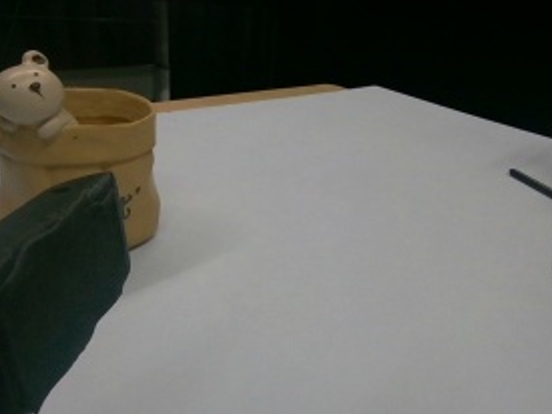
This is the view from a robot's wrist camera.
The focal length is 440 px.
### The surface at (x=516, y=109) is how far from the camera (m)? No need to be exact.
0.95 m

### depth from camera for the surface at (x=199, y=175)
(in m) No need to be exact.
0.36 m

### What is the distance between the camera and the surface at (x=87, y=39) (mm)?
1856 mm

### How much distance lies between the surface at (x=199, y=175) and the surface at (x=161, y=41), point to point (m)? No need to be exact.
1.64 m

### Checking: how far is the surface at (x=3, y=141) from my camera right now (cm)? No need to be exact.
21 cm

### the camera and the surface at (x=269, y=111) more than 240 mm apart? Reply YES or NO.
YES

